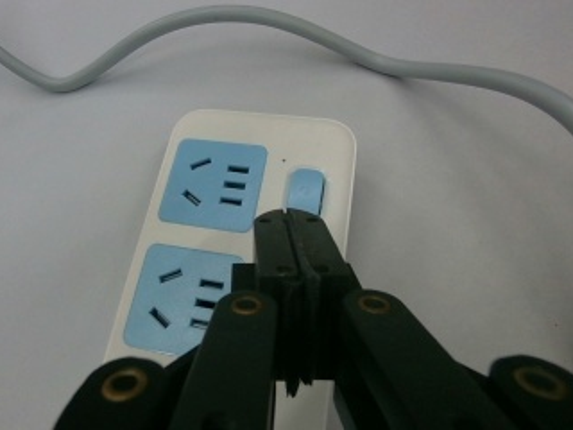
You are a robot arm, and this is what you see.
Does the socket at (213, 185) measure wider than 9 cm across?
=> Nope.
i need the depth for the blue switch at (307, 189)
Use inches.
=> 5.3 in.
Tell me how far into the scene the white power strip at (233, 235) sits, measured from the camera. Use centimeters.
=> 13.2 cm.
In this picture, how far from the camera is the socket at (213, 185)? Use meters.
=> 0.140 m.
